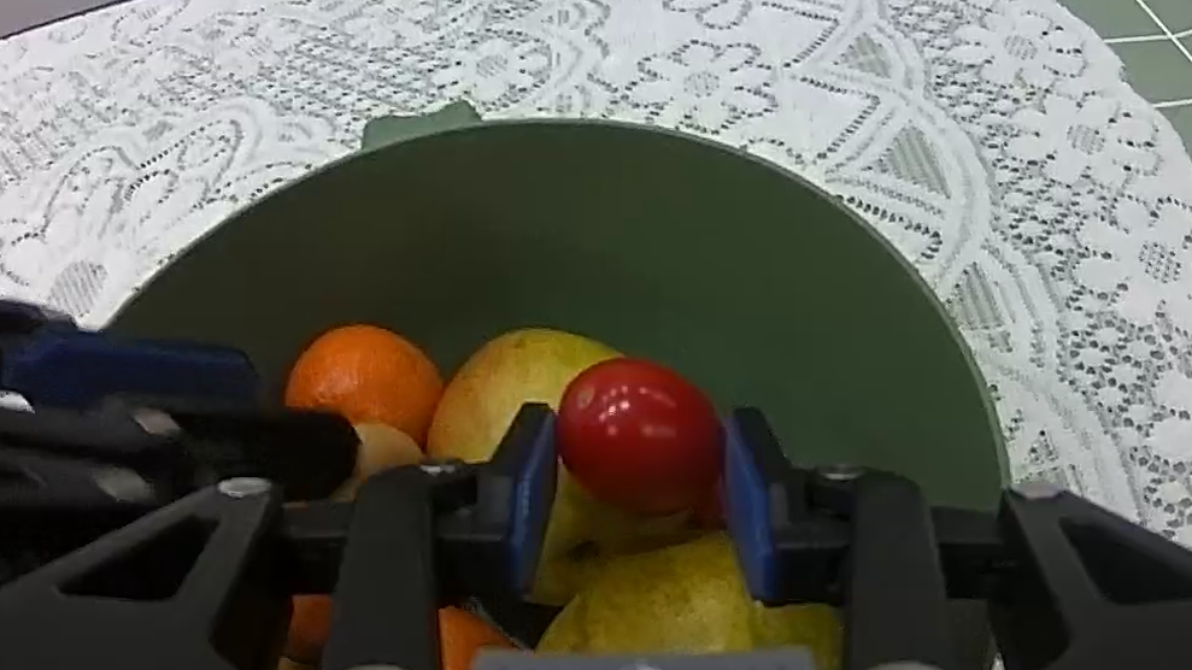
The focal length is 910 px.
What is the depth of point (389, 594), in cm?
7.0
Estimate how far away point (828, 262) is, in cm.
19.0
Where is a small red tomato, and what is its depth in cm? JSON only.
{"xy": [640, 439], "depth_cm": 13.6}
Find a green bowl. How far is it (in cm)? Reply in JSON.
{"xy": [673, 248], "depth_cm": 21.9}
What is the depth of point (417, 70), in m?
0.405
